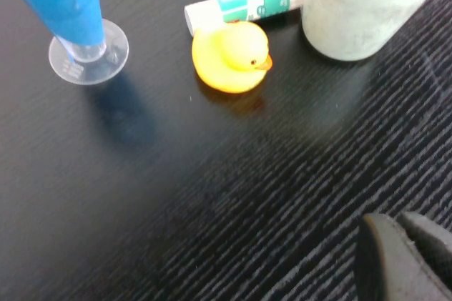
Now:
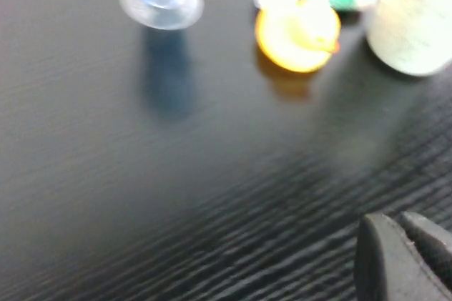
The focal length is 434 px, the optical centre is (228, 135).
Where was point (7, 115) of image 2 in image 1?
out of view
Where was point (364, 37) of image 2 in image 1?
[303, 32]
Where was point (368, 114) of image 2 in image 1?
[322, 116]
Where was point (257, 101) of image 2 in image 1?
[210, 135]
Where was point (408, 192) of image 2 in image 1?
[376, 189]
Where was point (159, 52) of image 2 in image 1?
[100, 109]
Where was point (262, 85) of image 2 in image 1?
[211, 115]
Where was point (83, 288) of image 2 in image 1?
out of view
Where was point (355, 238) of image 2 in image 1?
[331, 252]
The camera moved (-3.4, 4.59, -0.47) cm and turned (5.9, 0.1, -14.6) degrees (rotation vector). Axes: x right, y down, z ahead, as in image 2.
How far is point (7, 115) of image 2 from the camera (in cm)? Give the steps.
Match in image 1: out of view, so can't triangulate
Estimated depth ≈ 24.5 cm
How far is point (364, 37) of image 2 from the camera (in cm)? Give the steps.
Match in image 1: (303, 32)
Lens distortion: small
Corrected for the turn = (303, 32) rotated by (-5.9, -0.1, 14.6) degrees = (319, 99)
Parallax in y = 99 - 37 = 62 px
Pixels from centre = 99 - 135 = -36 px
Depth = (focal length × move down - pixels from centre × move ahead) / parallax = (434 × 4.59 - (-36) × (-0.47)) / 62 = (1992.06 - 16.92) / 62 = 1975.14 / 62 = 31.9 cm
